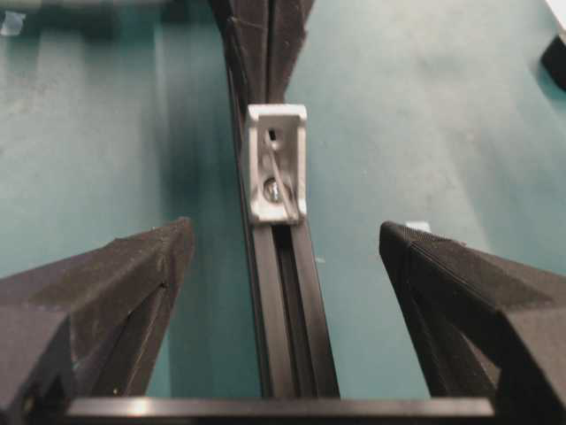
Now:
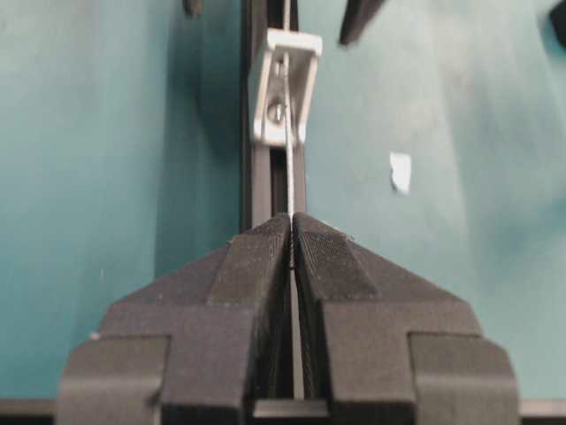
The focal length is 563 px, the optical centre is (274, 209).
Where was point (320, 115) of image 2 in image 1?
[325, 193]
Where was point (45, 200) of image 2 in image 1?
hidden
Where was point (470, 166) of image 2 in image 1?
[494, 222]
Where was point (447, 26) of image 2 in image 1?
[440, 89]
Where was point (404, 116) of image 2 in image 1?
[413, 181]
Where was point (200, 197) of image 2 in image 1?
[208, 294]
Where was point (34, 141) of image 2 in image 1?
[29, 260]
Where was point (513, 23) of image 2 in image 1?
[507, 76]
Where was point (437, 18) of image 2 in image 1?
[428, 83]
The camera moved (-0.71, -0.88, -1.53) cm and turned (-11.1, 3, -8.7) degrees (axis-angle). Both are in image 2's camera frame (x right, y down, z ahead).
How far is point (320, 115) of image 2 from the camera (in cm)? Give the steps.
Same point in image 1: (325, 193)
Lens distortion: small
Without the rotation = (325, 193) rotated by (11.1, -3, 8.7) degrees = (307, 88)
Parallax in y = 88 - 115 = -27 px
Pixels from centre = 88 - 209 = -121 px
Depth = (focal length · move down - pixels from centre · move ahead) / parallax = (563 · (-0.88) - (-121) · (-1.53)) / (-27) = (-495.44 - 185.13) / (-27) = -680.57 / (-27) = 25.2 cm
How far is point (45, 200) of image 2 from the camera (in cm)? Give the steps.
Same point in image 1: hidden, so can't triangulate
Depth ≈ 20.6 cm
